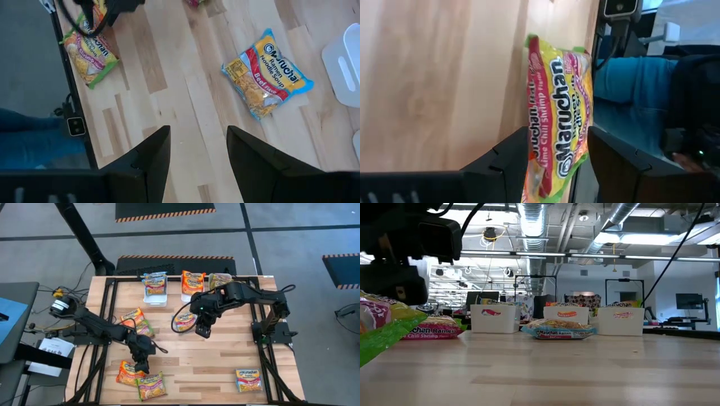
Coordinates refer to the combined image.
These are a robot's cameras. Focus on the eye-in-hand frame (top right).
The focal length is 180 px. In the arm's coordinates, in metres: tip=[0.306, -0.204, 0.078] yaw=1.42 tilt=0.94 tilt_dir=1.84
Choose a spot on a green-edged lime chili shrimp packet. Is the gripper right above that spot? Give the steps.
Green-edged lime chili shrimp packet: pixel (556, 112)
Going straight down, the gripper lands at: (491, 125)
Gap right in the image ≈ 0.025 m
Gap up in the image ≈ 0.011 m
Image right, in the arm's axes = (cos(yaw), sin(yaw)) = (cos(1.42), sin(1.42)) = (0.150, 0.989)
Image up, in the arm's axes = (-sin(yaw), cos(yaw)) = (-0.989, 0.150)
Move = gap right × image right + gap up × image up = 0.025 × (0.150, 0.989) + 0.011 × (-0.989, 0.150) = (-0.007, 0.026) m
Goal = tip + move = (0.306, -0.204) + (-0.007, 0.026) = (0.299, -0.178) m
Length of the move = √((-0.007)² + 0.026²) = 0.027 m
Lined up (within 0.02 m)? 0.027 ≥ 0.02, so no
